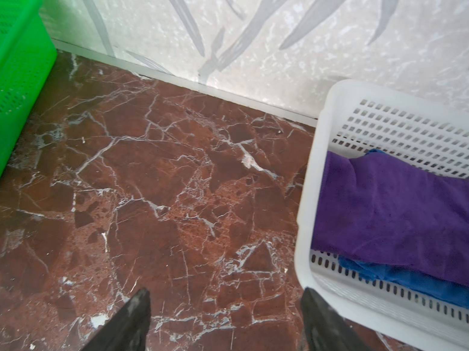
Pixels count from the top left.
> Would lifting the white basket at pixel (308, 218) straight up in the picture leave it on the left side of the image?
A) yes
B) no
B) no
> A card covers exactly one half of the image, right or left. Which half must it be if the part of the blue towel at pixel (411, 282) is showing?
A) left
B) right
A) left
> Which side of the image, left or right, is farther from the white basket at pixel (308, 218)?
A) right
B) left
B) left
